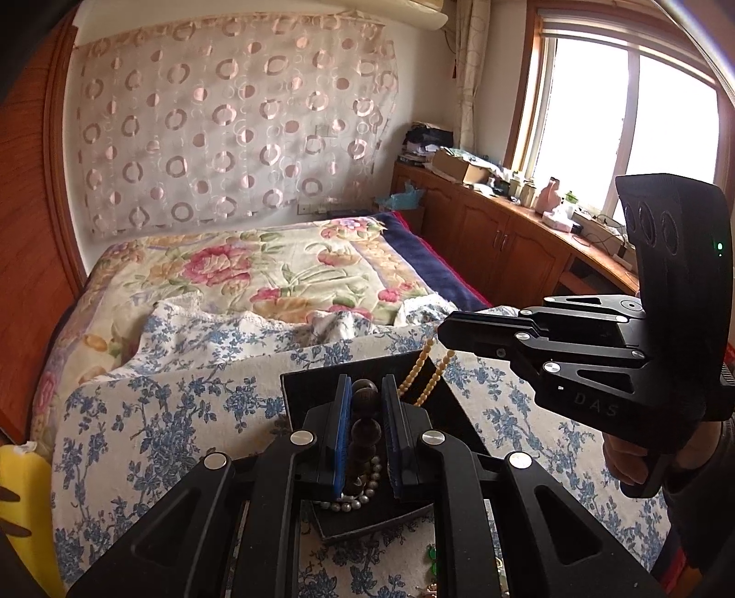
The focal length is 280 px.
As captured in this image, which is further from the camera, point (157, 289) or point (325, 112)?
point (325, 112)

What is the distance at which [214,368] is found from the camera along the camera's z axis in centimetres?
26.3

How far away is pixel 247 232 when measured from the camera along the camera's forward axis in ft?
3.74

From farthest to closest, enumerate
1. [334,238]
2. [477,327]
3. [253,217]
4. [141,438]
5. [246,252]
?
1. [253,217]
2. [334,238]
3. [246,252]
4. [141,438]
5. [477,327]

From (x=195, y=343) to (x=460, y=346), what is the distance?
61.4 cm

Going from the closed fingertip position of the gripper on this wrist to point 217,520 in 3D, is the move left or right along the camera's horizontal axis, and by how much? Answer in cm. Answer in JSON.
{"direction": "left", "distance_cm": 3.5}

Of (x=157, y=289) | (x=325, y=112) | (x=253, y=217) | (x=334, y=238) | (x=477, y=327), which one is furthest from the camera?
(x=253, y=217)

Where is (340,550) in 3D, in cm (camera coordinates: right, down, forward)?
(-2.0, 17.3, 15.2)

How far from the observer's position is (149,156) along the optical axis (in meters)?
1.17

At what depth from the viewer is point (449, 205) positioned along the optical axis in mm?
1638

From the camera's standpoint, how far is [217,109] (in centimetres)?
122.2

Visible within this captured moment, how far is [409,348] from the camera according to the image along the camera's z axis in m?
0.33

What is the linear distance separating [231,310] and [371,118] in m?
1.73

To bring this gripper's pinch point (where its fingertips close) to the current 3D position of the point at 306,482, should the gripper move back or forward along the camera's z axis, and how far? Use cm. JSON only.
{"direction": "back", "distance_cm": 6.6}

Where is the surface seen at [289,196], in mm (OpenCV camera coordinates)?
(-554, -830, 1836)

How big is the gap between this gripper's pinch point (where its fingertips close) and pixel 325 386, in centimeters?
10.2

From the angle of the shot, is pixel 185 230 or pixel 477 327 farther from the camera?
pixel 185 230

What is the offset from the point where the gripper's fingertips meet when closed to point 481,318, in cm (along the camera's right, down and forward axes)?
(6.3, -3.2, 1.5)

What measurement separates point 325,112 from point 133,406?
1.97 meters

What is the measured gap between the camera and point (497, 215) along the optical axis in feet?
4.42

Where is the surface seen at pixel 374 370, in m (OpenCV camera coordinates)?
(0.006, 0.048, 0.235)

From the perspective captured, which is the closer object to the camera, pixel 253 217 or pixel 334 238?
pixel 334 238

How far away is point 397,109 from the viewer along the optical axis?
1715 mm

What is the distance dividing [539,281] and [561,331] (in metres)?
1.31

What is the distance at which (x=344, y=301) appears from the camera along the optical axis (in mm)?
852

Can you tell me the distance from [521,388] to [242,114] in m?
1.95

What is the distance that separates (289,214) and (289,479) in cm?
208.2
